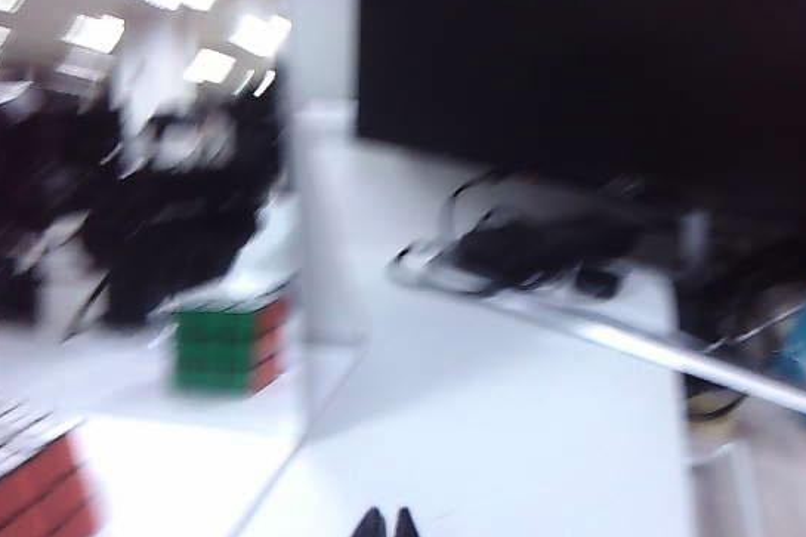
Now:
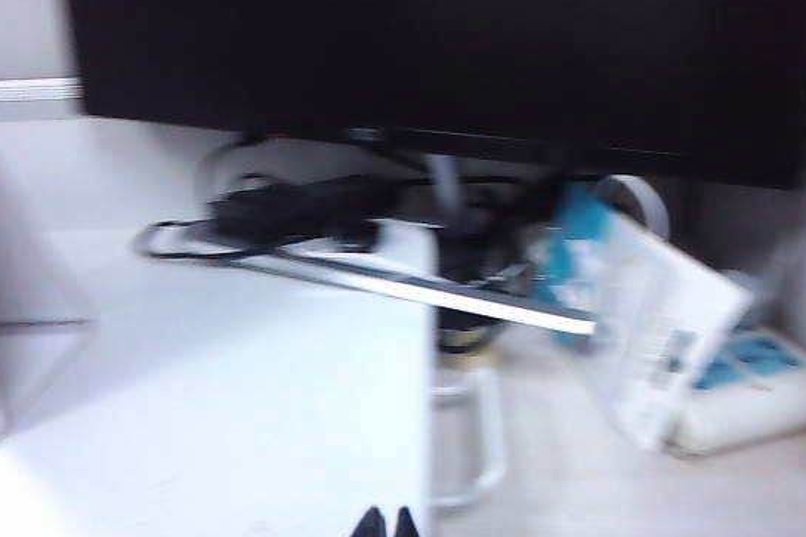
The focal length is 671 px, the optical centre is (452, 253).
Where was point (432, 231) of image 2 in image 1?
[670, 286]
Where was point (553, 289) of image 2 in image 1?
[802, 363]
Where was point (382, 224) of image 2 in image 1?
[620, 274]
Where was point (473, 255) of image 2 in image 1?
[708, 313]
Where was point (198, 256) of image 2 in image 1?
[443, 290]
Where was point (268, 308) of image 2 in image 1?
[514, 349]
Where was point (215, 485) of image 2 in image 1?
[490, 525]
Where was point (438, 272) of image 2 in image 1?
[677, 332]
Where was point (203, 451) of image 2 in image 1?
[475, 488]
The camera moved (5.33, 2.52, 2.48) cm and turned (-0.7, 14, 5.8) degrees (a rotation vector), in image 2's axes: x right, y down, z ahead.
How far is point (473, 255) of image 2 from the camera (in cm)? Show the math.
Same point in image 1: (708, 313)
Lens distortion: small
With the camera's turn undone = (708, 313) rotated by (0.7, -14, -5.8) degrees = (537, 285)
Shift in x = 537 - 473 = 64 px
Pixels from centre = 537 - 452 = 85 px
Depth = (focal length * move right - pixels from centre * move ahead) / shift = (671 * 5.33 - 85 * 2.48) / 64 = (3576.43 - 210.8) / 64 = 3365.63 / 64 = 52.6 cm
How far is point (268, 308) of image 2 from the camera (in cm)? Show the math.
Same point in image 1: (514, 349)
Lens distortion: small
With the camera's turn undone = (514, 349) rotated by (0.7, -14, -5.8) degrees = (358, 343)
Shift in x = 358 - 268 = 90 px
Pixels from centre = 358 - 452 = -94 px
Depth = (focal length * move right - pixels from centre * move ahead) / shift = (671 * 5.33 - (-94) * 2.48) / 90 = (3576.43 - (-233.12)) / 90 = 3809.55 / 90 = 42.3 cm
